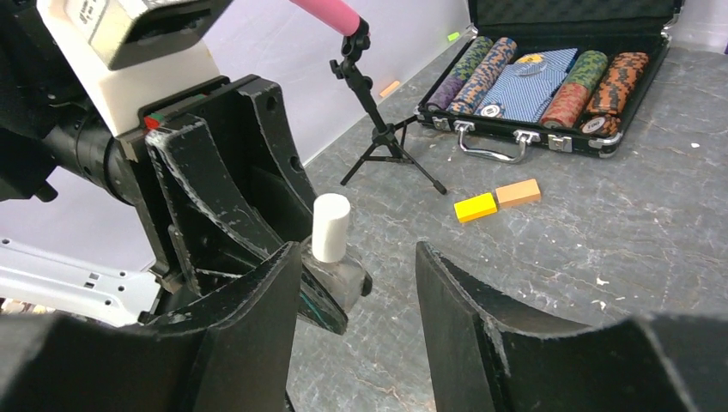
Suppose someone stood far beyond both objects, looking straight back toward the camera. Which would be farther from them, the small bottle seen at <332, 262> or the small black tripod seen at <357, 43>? The small bottle.
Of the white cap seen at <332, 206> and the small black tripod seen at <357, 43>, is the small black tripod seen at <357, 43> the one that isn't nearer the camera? Yes.
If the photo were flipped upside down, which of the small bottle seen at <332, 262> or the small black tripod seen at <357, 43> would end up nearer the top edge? The small bottle.
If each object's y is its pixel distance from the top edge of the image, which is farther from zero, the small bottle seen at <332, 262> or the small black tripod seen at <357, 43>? The small bottle.
